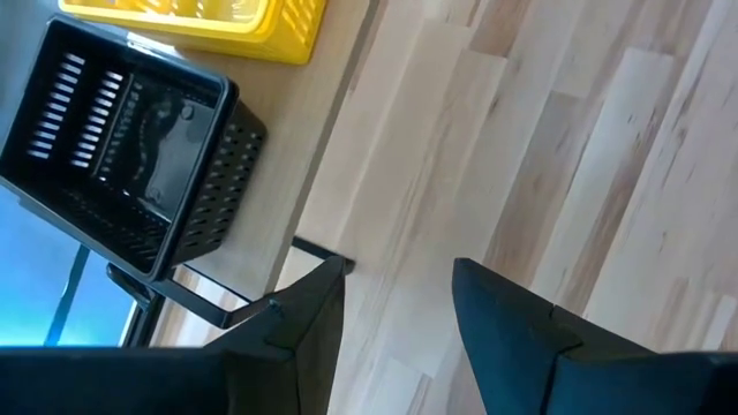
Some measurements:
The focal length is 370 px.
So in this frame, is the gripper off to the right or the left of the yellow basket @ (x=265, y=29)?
right
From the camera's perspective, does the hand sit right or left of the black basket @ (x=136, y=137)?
right
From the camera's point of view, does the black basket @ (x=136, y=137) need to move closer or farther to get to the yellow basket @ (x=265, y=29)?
closer
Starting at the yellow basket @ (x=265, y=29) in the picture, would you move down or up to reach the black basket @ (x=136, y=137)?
down
